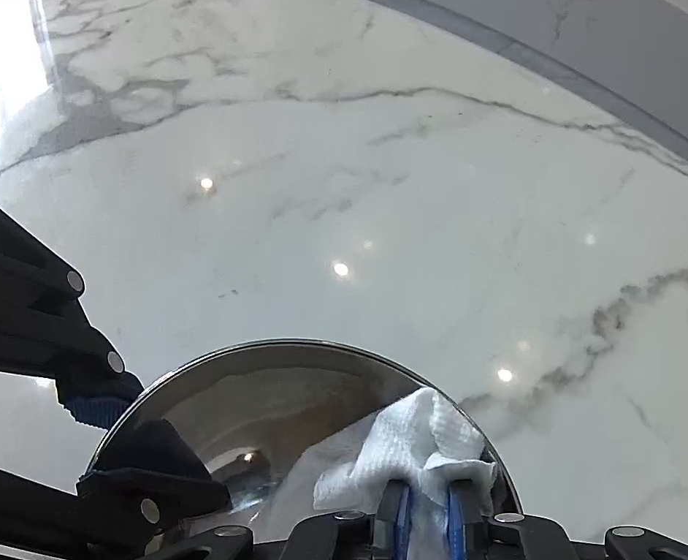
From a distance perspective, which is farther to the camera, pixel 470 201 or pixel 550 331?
pixel 470 201

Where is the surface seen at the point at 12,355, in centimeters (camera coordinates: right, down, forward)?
(-9.0, 1.6, 12.6)

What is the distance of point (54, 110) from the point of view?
35.7 cm

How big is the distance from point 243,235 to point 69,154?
0.149 meters

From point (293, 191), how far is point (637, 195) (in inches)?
9.42

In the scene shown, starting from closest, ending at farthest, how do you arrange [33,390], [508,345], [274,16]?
[33,390]
[508,345]
[274,16]

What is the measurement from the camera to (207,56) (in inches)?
15.88

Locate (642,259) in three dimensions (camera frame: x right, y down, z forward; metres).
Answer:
(0.187, -0.018, 0.310)

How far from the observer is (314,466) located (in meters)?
0.154

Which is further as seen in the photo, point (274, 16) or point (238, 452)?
point (274, 16)

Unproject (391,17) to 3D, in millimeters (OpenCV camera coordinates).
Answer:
(35, -245, 467)

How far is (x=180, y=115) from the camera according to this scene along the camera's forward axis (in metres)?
0.353

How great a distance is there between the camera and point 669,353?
0.268 m

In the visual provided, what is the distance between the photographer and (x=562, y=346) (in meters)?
0.265

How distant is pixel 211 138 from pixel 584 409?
0.896ft

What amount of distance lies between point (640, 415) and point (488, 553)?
194 millimetres

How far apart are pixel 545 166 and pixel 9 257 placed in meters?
0.326

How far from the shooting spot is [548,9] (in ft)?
3.975

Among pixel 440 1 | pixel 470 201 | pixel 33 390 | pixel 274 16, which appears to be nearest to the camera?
pixel 33 390

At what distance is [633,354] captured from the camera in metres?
0.266

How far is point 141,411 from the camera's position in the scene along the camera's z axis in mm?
153

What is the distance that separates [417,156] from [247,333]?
0.163 m

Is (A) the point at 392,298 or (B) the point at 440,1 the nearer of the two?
(A) the point at 392,298
